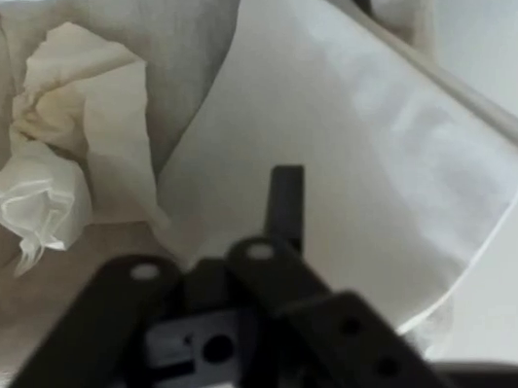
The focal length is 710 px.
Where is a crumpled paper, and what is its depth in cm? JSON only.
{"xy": [46, 176], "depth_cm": 23.5}
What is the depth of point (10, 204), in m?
0.232
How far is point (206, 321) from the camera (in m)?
0.114
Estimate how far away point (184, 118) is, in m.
0.277
